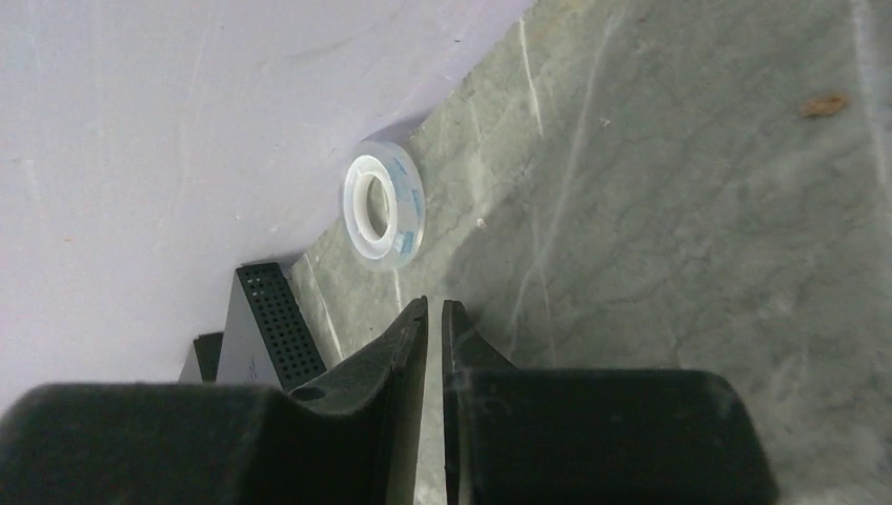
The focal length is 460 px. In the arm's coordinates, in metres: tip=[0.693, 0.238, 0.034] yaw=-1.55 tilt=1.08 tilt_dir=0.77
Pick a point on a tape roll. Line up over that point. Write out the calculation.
Tape roll: pixel (385, 251)
Going straight down, the gripper lands at: (457, 302)
Error right in the image ~ -0.032 m
Error up in the image ~ 0.014 m
Image right, in the arm's axes = (cos(yaw), sin(yaw)) = (cos(-1.55), sin(-1.55)) = (0.021, -1.000)
Image up, in the arm's axes = (-sin(yaw), cos(yaw)) = (1.000, 0.021)
Move = error right * image right + error up * image up = -0.032 * (0.021, -1.000) + 0.014 * (1.000, 0.021) = (0.013, 0.032) m
Target = tip + move = (0.693, 0.238) + (0.013, 0.032) = (0.706, 0.270) m
Length of the move = sqrt(0.013**2 + 0.032**2) = 0.035 m
Lined up already (within 0.02 m)? 0.035 >= 0.02, so no
